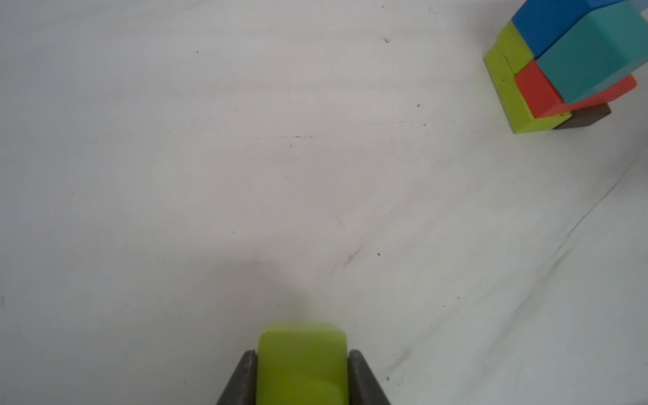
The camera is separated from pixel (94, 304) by 122mm.
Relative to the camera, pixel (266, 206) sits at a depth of 152mm.
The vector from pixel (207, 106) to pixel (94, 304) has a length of 116mm.
